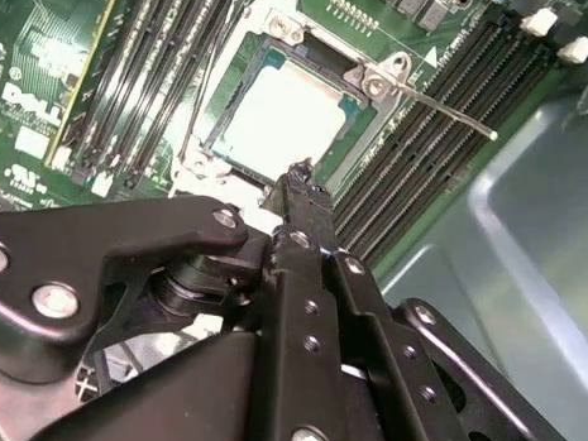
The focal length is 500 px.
Tell me how far into the scene the spot at (204,115) sits, measured from the camera. Use millimetres.
218
Tell me how far into the scene the spot at (70,67) sits, measured from the camera. Use millimetres.
208
Tell me how far into the scene the spot at (315,423) sits, measured from the camera. Use millimetres.
67
